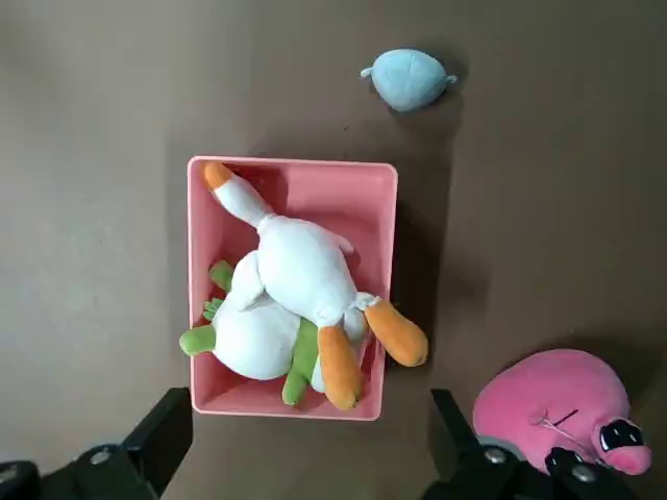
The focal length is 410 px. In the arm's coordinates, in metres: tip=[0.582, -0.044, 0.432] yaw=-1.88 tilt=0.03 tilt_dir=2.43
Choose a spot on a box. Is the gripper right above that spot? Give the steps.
Box: pixel (348, 197)
Where the gripper would land: (332, 258)
Error right in the image ≈ 0.022 m
Error up in the image ≈ 0.070 m
Image right, in the arm's axes = (cos(yaw), sin(yaw)) = (cos(-1.88), sin(-1.88)) = (-0.304, -0.953)
Image up, in the arm's axes = (-sin(yaw), cos(yaw)) = (0.953, -0.304)
Move = error right × image right + error up × image up = 0.022 × (-0.304, -0.953) + 0.070 × (0.953, -0.304) = (0.060, -0.042) m
Target = tip + move = (0.582, -0.044) + (0.060, -0.042) = (0.642, -0.086) m
Length of the move = √(0.060² + (-0.042)²) = 0.073 m
Lined up (within 0.02 m)? 0.073 ≥ 0.02, so no
